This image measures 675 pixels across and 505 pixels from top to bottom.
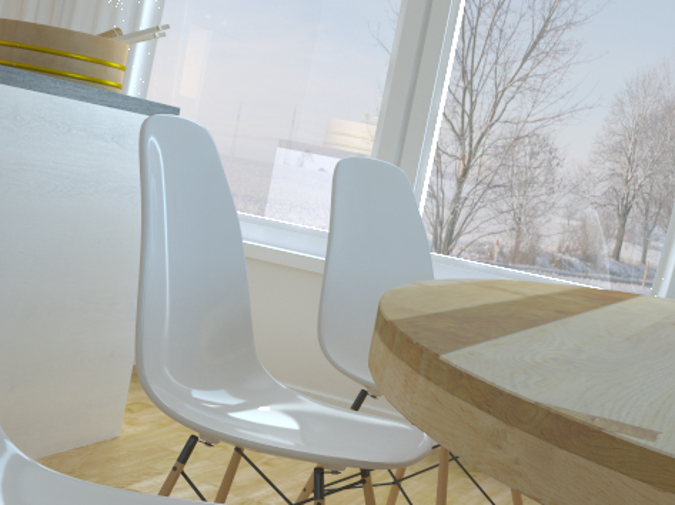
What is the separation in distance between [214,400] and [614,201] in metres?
2.51

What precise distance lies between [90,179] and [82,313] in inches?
14.1

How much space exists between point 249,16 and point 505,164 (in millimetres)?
1107

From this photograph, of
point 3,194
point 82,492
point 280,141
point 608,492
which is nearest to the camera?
point 608,492

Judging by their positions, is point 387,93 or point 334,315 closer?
point 334,315

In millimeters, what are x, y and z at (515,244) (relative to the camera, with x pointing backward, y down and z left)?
(-4342, -27, -599)

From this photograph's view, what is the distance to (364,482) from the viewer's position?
6.62 ft

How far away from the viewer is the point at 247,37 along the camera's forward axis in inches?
183

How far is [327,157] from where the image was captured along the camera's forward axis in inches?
179

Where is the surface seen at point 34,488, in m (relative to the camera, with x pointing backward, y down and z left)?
(-1.32, 0.25, 0.32)

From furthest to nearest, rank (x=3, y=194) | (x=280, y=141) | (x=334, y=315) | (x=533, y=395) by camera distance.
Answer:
1. (x=280, y=141)
2. (x=3, y=194)
3. (x=334, y=315)
4. (x=533, y=395)

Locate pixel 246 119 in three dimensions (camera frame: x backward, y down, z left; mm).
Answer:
(-4661, -494, 339)

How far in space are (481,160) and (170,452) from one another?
156 centimetres

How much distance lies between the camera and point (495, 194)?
14.3ft

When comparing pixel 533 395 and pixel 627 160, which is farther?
pixel 627 160

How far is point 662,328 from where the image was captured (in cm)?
186

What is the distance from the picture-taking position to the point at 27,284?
2954mm

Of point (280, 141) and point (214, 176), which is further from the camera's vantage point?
point (280, 141)

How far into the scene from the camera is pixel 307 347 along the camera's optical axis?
4482mm

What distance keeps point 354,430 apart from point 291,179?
2.63 meters

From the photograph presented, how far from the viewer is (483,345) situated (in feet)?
3.98

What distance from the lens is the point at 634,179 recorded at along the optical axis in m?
4.22

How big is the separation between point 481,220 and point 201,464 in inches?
56.8
